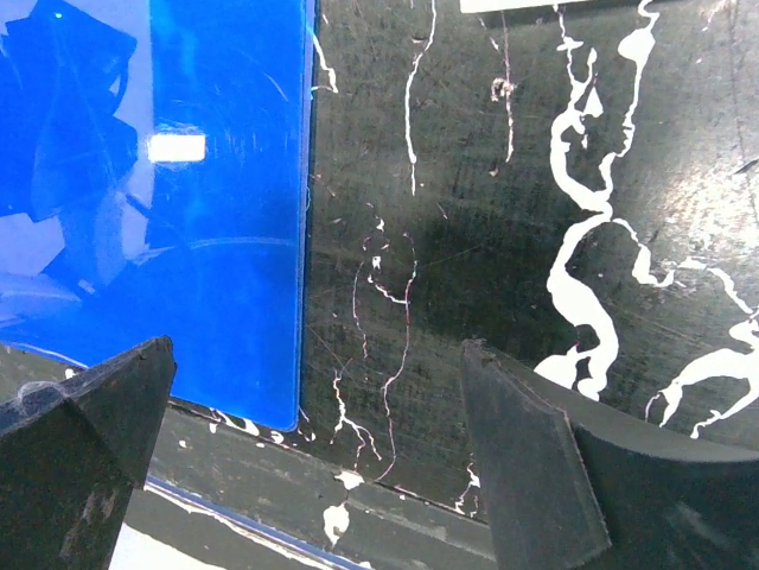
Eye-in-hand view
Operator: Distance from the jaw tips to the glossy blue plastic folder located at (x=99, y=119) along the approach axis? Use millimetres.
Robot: 93 millimetres
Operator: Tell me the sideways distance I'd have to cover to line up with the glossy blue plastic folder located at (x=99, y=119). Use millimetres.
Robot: 82 millimetres to the left
